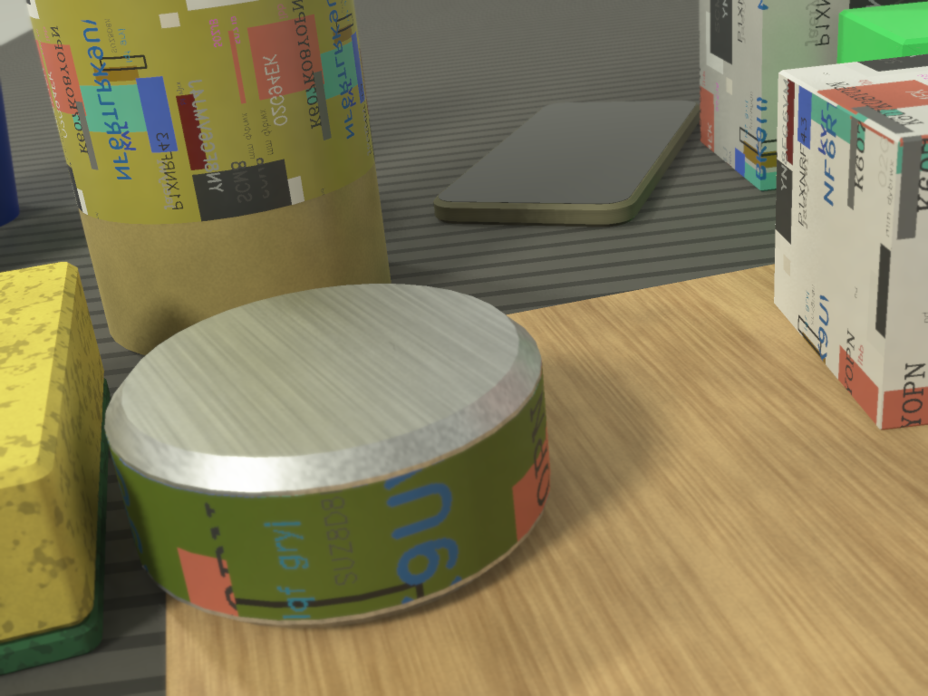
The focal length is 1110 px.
Operator: Tell me how far into the scene the point at 693,232 sits, measured from the camera.
Robot: 36.6 centimetres
Operator: Tell me how far into the scene the can at 333,453 sits, measured from the camera.
Robot: 18.2 centimetres
Operator: Tell me how far into the scene the phone at 573,166 sits, measured from the camera.
Robot: 42.2 centimetres
Operator: Tell me how far into the scene the point at 230,510 sits, measured from the camera.
Robot: 18.4 centimetres
